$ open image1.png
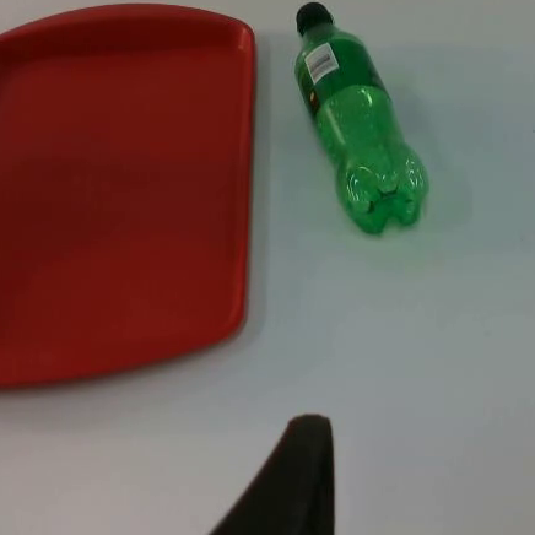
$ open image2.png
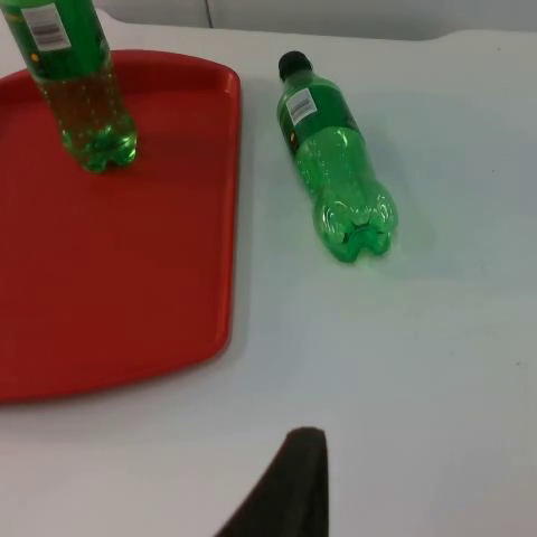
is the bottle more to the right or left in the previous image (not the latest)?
right
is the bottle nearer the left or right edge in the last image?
right
